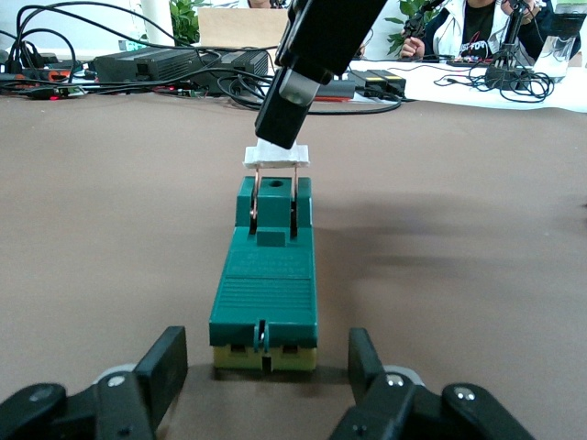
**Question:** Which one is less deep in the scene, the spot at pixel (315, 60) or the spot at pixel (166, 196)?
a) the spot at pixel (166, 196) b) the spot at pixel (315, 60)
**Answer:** b)

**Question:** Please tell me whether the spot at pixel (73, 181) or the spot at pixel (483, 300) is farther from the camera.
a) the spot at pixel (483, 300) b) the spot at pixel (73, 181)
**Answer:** b)

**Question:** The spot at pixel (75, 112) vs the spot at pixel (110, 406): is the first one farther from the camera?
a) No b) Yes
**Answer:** b)

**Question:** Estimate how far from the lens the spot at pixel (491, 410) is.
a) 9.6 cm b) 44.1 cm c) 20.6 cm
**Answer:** a)

